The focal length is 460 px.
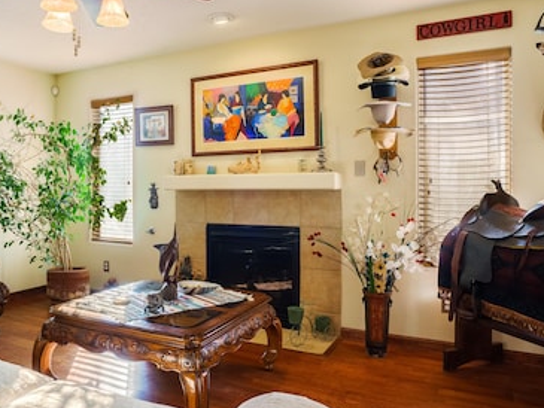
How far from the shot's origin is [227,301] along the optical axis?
2670mm

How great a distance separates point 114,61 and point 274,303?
2.95 meters

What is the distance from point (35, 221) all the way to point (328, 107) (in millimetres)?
3014

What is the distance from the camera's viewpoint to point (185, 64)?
4.32 m

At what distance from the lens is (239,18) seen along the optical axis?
11.6ft

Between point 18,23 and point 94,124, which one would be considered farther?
point 94,124

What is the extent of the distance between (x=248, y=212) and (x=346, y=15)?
181 centimetres

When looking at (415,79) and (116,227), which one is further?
(116,227)

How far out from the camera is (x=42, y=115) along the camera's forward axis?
487cm

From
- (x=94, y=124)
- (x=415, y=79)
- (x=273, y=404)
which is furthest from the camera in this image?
(x=94, y=124)

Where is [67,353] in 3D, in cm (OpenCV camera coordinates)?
(-150, 109, 325)

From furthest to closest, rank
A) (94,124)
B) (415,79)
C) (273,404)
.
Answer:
(94,124), (415,79), (273,404)

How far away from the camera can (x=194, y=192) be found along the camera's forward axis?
434 centimetres

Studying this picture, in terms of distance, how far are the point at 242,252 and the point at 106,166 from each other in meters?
1.90

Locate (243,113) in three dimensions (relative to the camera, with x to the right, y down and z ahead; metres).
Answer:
(-0.27, -0.81, 4.05)

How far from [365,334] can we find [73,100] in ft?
12.8

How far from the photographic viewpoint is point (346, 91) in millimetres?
3760

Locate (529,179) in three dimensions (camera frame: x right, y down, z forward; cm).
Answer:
(171, -18, 332)

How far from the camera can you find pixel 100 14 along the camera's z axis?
6.47ft

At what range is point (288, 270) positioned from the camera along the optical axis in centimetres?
401

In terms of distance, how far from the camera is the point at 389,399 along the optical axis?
9.01 feet

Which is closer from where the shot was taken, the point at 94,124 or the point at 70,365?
the point at 70,365

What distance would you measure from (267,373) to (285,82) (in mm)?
2309
